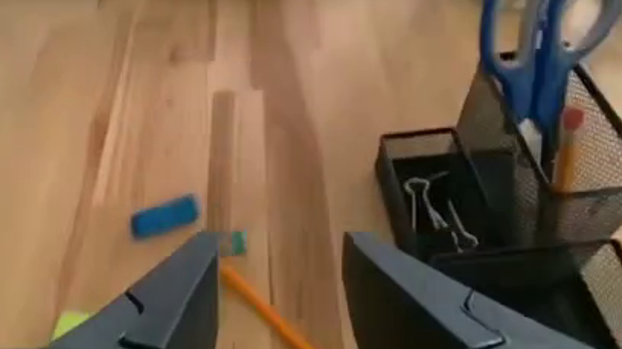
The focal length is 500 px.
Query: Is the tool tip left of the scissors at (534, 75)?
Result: yep
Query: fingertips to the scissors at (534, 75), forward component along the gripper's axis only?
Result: about 0.174m
